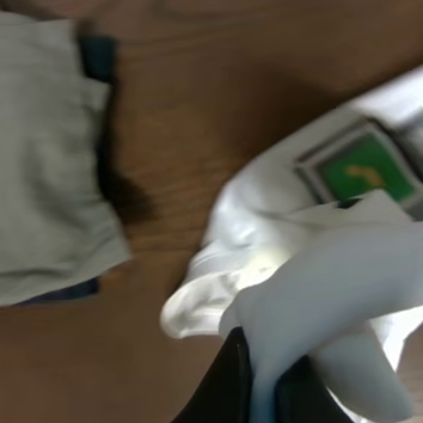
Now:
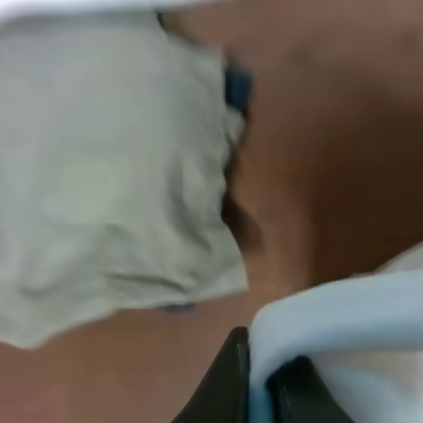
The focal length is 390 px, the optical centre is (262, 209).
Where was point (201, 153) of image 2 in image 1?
[56, 131]
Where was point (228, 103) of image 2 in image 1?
[87, 73]
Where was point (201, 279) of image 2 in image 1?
[80, 260]
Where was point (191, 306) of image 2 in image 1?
[94, 288]
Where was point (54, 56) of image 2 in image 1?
out of view
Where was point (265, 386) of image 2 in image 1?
on the gripper
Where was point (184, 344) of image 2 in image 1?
[98, 329]
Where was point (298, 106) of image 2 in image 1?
[167, 63]
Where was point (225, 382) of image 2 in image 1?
on the gripper
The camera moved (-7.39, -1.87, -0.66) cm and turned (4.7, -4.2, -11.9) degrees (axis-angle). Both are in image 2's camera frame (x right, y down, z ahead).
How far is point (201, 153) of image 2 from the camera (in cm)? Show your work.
In image 1: (56, 131)
Lens distortion: small
Corrected for the turn = (56, 131) rotated by (-4.7, 4.2, 11.9) degrees = (110, 130)
Disparity in x = 110 − 201 = -91 px
Pixels from centre = 110 − 262 = -152 px
Depth = (focal length × move right − pixels from centre × move ahead) / disparity = (390 × (-7.39) − (-152) × (-0.66)) / (-91) = (-2882.1 − 100.32) / (-91) = -2982.42 / (-91) = 32.8 cm
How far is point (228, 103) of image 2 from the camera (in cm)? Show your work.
In image 1: (87, 73)
Lens distortion: small
Corrected for the turn = (87, 73) rotated by (-4.7, 4.2, 11.9) degrees = (151, 83)
Disparity in x = 151 − 228 = -77 px
Pixels from centre = 151 − 262 = -111 px
Depth = (focal length × move right − pixels from centre × move ahead) / disparity = (390 × (-7.39) − (-111) × (-0.66)) / (-77) = (-2882.1 − 73.26) / (-77) = -2955.36 / (-77) = 38.4 cm
